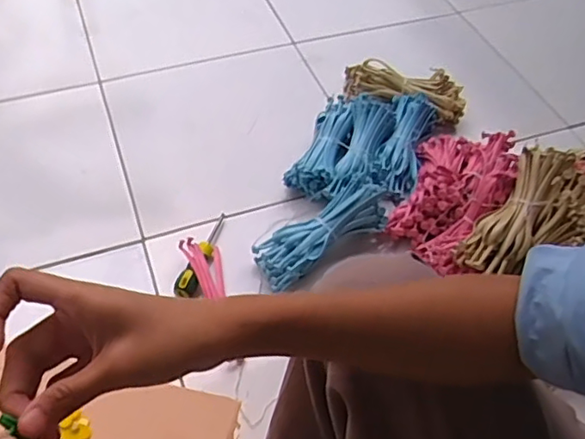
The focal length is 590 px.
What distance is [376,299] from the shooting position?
0.34 meters

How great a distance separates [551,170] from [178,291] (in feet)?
1.67

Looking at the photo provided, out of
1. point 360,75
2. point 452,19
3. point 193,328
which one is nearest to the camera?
point 193,328

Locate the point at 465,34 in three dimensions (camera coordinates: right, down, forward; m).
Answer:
(0.365, -0.388, 1.234)

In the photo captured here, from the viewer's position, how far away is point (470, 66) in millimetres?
1305

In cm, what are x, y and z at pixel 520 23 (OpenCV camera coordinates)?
(48.8, -41.8, 125.4)

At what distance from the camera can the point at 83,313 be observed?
29.6 cm

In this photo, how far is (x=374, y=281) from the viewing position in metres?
0.40

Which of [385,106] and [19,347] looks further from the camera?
[385,106]

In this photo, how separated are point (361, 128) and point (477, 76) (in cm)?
51.9

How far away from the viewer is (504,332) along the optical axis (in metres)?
0.35

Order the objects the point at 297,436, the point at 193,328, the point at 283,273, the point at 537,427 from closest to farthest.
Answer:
the point at 193,328, the point at 537,427, the point at 297,436, the point at 283,273

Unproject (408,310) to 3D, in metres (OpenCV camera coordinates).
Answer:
(0.068, 0.053, 0.344)

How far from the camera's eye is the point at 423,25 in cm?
122.2

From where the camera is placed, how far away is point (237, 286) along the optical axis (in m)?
0.85

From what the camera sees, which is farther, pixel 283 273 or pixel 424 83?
pixel 424 83

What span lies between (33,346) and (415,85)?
0.86 m

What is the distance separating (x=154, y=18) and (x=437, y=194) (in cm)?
85.6

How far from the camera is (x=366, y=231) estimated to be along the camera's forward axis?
0.86m

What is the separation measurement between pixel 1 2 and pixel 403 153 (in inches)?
35.03

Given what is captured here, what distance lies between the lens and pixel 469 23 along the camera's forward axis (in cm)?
121.6

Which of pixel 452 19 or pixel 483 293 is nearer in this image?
pixel 483 293

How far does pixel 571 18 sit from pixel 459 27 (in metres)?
0.28
